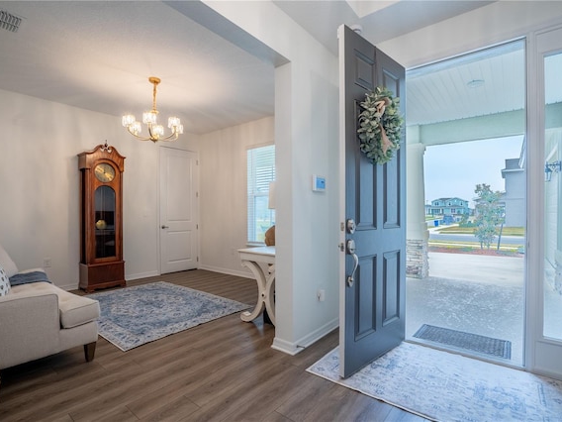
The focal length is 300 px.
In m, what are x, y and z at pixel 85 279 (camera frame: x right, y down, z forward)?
(-2.92, 1.03, 4.53)

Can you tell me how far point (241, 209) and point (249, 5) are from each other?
12.3ft

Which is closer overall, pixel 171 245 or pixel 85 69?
pixel 85 69

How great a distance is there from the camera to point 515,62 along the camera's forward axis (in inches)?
118

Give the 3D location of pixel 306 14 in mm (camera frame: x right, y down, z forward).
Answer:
(207, -1594, 2401)

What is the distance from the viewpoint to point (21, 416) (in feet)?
5.71

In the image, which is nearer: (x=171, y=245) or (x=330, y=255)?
(x=330, y=255)

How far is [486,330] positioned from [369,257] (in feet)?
5.49

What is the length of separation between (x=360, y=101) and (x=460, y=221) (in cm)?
342

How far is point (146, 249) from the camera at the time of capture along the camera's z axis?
5524 millimetres

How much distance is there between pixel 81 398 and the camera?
75.1 inches

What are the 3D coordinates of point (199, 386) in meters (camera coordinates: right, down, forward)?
(-0.55, 1.18, 2.01)

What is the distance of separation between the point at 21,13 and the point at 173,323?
301cm

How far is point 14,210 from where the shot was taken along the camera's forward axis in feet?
13.6

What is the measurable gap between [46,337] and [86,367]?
15.3 inches

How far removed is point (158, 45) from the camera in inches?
115

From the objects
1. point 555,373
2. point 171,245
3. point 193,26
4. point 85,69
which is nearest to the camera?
point 555,373

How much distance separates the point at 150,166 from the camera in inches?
220

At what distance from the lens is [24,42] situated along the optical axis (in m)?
2.85

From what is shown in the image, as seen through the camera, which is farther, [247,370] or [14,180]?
[14,180]

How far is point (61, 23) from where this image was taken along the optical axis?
2.57 m

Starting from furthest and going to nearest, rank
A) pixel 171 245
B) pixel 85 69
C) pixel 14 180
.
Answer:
pixel 171 245, pixel 14 180, pixel 85 69

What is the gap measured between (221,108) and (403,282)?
3.69m
